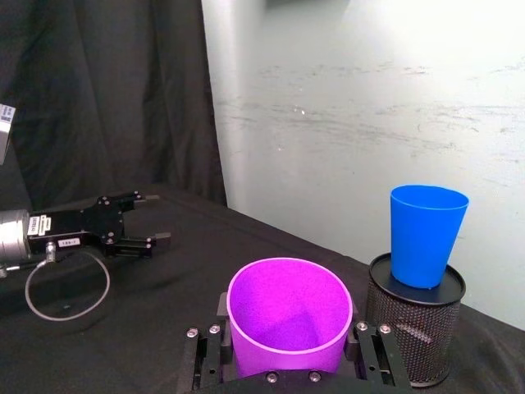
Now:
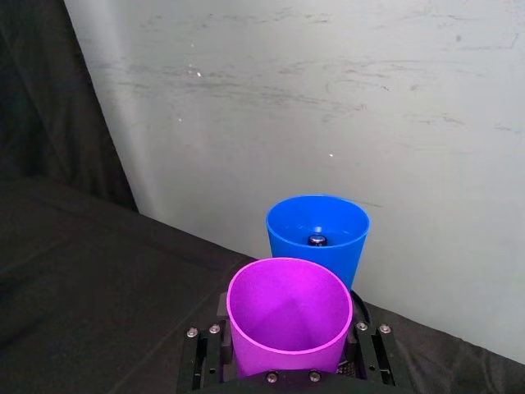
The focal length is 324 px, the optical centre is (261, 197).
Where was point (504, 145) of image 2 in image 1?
out of view
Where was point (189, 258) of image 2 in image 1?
[294, 251]
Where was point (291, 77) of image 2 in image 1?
[386, 117]
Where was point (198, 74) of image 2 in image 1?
[303, 112]
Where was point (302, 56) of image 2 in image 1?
[398, 100]
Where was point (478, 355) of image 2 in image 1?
out of view
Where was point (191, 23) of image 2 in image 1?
[303, 71]
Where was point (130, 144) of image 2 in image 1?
[230, 168]
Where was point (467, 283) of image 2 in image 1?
out of view
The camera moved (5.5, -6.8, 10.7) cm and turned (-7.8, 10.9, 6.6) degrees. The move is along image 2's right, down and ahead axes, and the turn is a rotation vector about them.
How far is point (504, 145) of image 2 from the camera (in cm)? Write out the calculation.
Same point in image 1: out of view, so can't triangulate
Estimated depth ≈ 46.7 cm
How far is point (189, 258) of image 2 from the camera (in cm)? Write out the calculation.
Same point in image 1: (294, 251)
Lens distortion: small
With the camera's turn undone = (294, 251) rotated by (7.8, -10.9, -6.6) degrees = (236, 206)
Parallax in y = 206 - 258 = -52 px
Pixels from centre = 206 - 197 = 9 px
Depth = (focal length * move down - pixels from centre * move ahead) / parallax = (324 * (-6.8) - 9 * 10.7) / (-52) = (-2203.2 - 96.3) / (-52) = -2299.5 / (-52) = 44.2 cm
